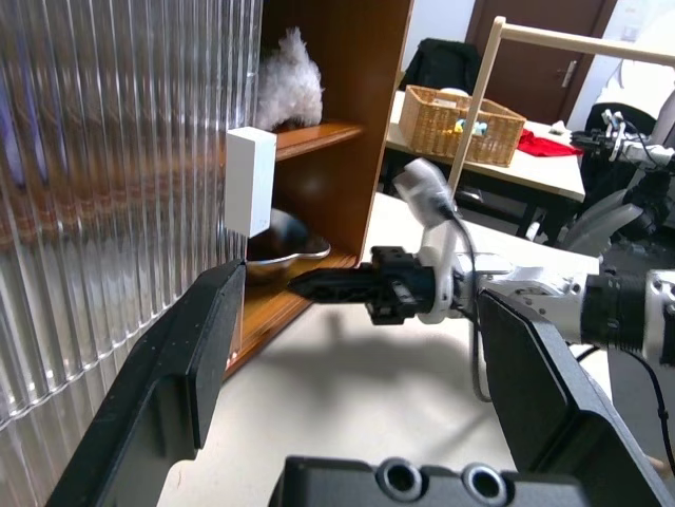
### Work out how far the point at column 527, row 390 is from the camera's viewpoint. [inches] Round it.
3 in

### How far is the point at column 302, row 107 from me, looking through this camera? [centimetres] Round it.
33 cm

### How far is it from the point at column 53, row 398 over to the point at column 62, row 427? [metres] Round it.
0.02 m

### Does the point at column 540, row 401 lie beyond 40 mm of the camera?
yes

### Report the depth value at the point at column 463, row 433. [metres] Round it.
0.30 m

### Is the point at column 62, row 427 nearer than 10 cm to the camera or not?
no

